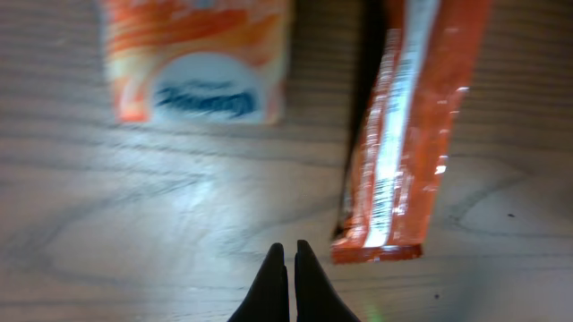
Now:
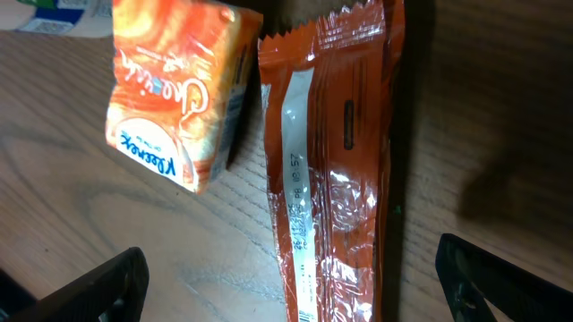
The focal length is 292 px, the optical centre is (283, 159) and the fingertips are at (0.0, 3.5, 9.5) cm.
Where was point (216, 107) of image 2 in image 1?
[286, 3]
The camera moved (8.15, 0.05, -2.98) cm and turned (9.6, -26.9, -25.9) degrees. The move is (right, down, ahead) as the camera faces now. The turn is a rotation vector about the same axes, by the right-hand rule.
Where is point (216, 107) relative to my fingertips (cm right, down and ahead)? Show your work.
Same point in image 1: (286, 3)
Lens distortion: small
Corrected for the turn = (286, 3) rotated by (-9.6, 26.9, 25.9) degrees = (493, 90)
Disparity in x = 493 - 216 = 277 px
Pixels from centre = 493 - 283 = 210 px
Depth = (focal length × move right - pixels from centre × move ahead) / disparity = (292 × 8.15 - 210 × (-2.98)) / 277 = (2379.8 - (-625.8)) / 277 = 3005.6 / 277 = 10.9 cm
Right of the camera = (x - centre x) × depth / focal length = (216 - 283) × 10.9 / 292 = -2.5 cm
Down from the camera = (y - centre y) × depth / focal length = (107 - 159) × 10.9 / 292 = -1.9 cm
Offset = (right, down, depth) - fingertips = (-2.5, -1.9, 10.9) - (0.0, 3.5, 9.5) = (-2.5, -5.4, 1.4) cm
Between the fingers? no
